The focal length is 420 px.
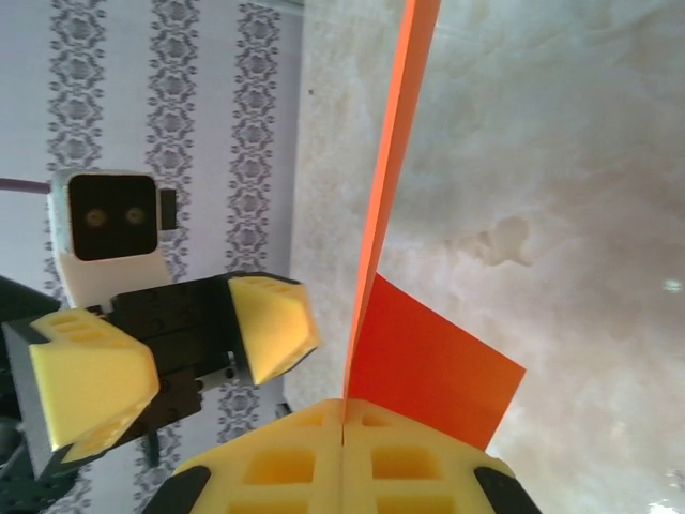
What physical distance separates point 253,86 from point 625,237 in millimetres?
671

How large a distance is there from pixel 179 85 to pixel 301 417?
0.725 metres

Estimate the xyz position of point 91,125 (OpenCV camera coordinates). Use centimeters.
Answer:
(-38.8, -20.9, 64.3)

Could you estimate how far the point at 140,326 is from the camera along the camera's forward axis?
0.195m

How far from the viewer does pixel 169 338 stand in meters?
0.205

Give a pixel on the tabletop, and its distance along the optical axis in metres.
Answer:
(567, 214), 0.195 metres

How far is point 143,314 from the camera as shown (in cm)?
19.7

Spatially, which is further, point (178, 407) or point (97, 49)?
point (97, 49)

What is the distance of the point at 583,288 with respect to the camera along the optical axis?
0.608 ft

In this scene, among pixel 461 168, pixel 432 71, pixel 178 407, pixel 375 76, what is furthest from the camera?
pixel 375 76

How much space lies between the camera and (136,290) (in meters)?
0.206

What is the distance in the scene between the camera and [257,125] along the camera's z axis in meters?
0.721

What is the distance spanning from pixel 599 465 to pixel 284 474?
163 mm

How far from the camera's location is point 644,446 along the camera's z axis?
15.8cm

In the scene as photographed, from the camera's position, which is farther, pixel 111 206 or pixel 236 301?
pixel 236 301

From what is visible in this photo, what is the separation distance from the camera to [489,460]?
0.065 metres

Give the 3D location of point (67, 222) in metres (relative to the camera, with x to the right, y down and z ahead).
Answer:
(-0.117, -0.017, 0.178)

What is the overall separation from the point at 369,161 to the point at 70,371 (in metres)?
0.341
